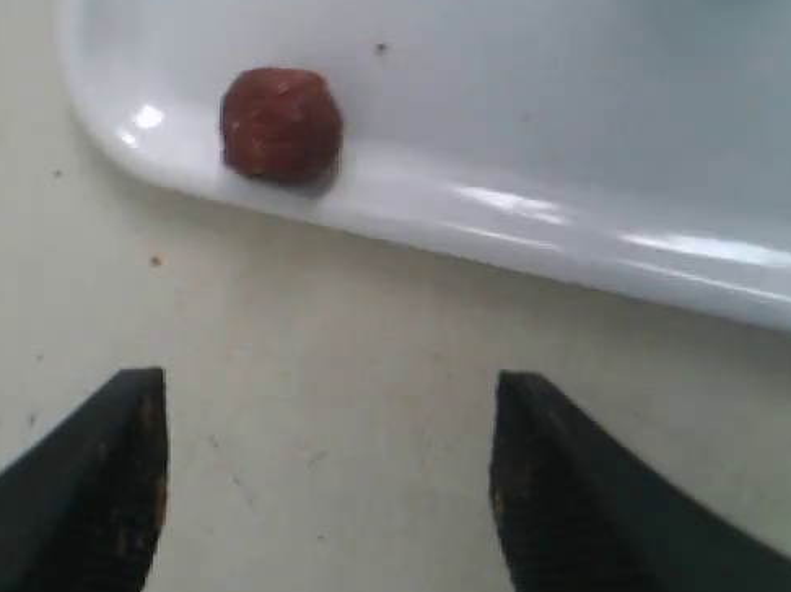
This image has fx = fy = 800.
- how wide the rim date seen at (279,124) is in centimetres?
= 2.7
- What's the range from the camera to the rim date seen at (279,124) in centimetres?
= 17.0
